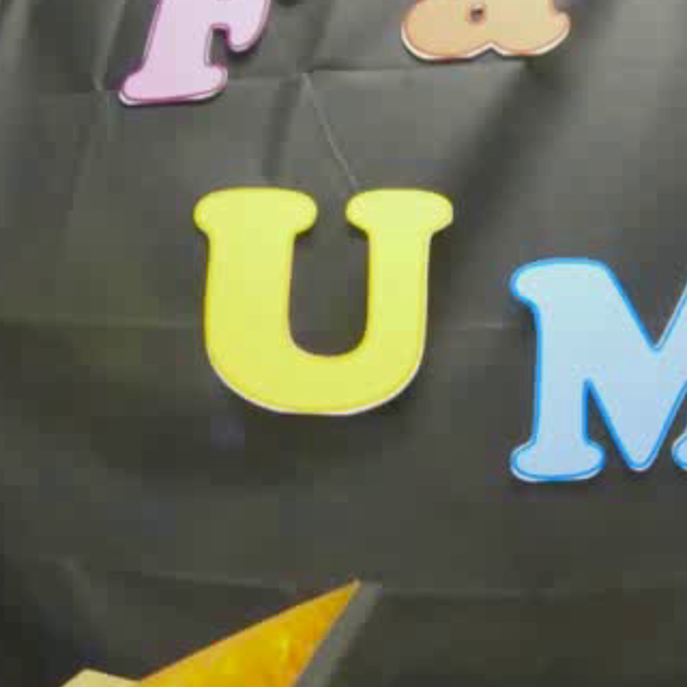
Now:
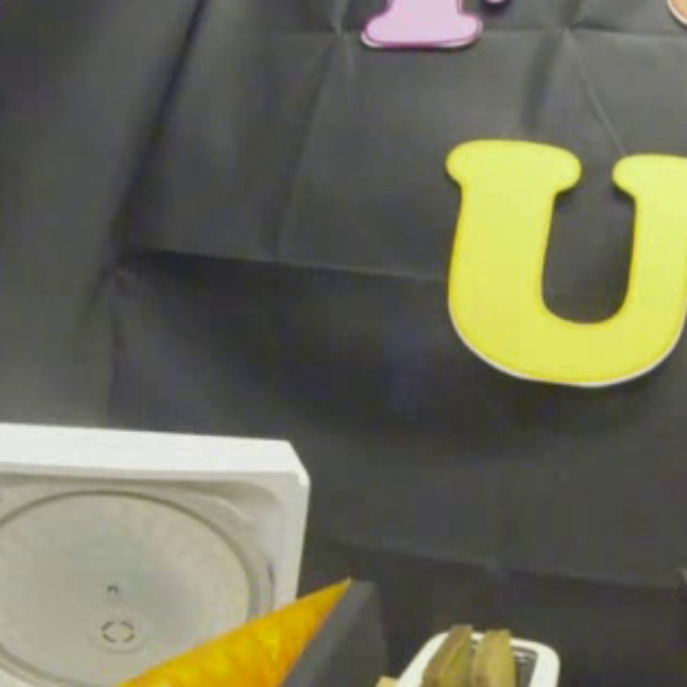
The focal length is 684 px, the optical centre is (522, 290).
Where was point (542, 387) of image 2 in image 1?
[301, 419]
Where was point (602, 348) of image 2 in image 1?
[349, 378]
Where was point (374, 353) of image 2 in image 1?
[150, 399]
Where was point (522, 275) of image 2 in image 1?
[270, 316]
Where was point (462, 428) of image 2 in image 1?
[238, 462]
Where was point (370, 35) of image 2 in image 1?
[126, 93]
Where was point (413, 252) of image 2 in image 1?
[174, 301]
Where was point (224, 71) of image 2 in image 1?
[2, 136]
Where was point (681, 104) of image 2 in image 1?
[414, 135]
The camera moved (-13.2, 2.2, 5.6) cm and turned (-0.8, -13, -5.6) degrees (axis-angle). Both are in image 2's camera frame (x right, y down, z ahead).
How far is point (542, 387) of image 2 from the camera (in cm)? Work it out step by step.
Same point in image 1: (301, 419)
Lens distortion: too large to triangulate
Estimated depth: about 82.0 cm
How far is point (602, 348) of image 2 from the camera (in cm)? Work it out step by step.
Same point in image 1: (349, 378)
Lens distortion: too large to triangulate
Estimated depth: about 81.4 cm
